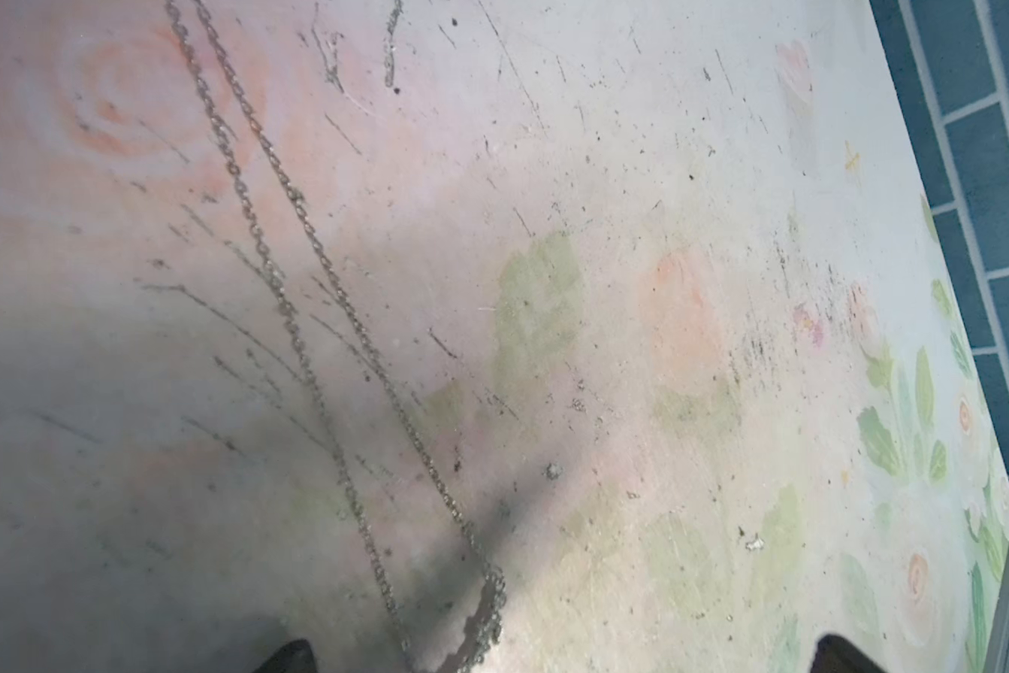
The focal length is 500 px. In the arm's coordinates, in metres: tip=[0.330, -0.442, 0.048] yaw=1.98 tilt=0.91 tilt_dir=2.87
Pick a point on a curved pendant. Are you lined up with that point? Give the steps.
Curved pendant: at (492, 619)
Spot straight below the gripper: (479, 608)
Offset right in the picture ≈ 0.003 m
Offset up in the picture ≈ -0.003 m
Picture right, in the arm's axes = (cos(yaw), sin(yaw)) = (cos(1.98), sin(1.98)) = (-0.398, 0.917)
Picture up, in the arm's axes = (-sin(yaw), cos(yaw)) = (-0.917, -0.398)
Move = offset right * picture right + offset up * picture up = 0.003 * (-0.398, 0.917) + (-0.003) * (-0.917, -0.398) = (0.002, 0.004) m
Goal = tip + move = (0.330, -0.442) + (0.002, 0.004) = (0.332, -0.438) m
Length of the move = sqrt(0.002^2 + 0.004^2) = 0.004 m
Lined up (within 0.02 m)? 0.004 < 0.02, so yes
